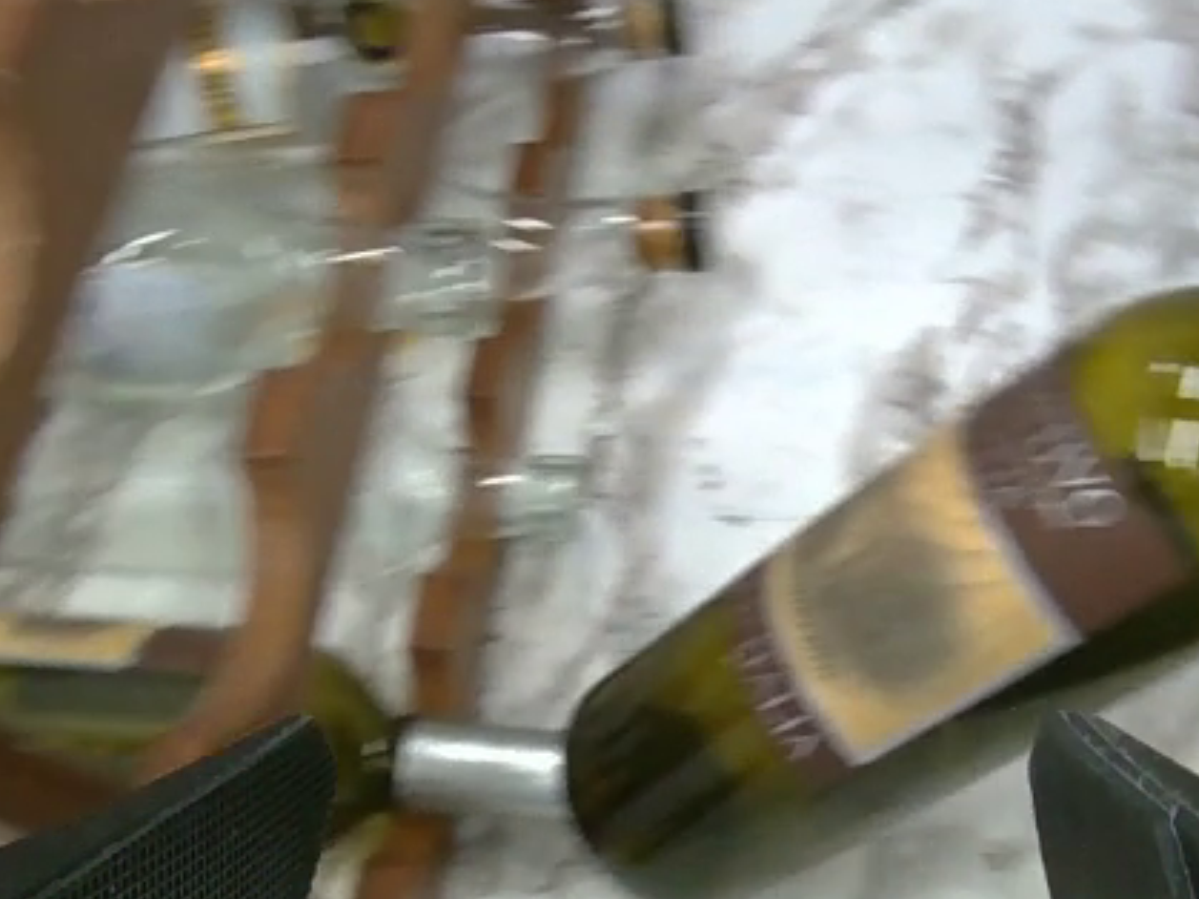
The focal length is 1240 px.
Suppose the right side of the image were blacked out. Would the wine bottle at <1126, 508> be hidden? Yes
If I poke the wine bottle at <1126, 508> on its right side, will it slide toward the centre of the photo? Yes
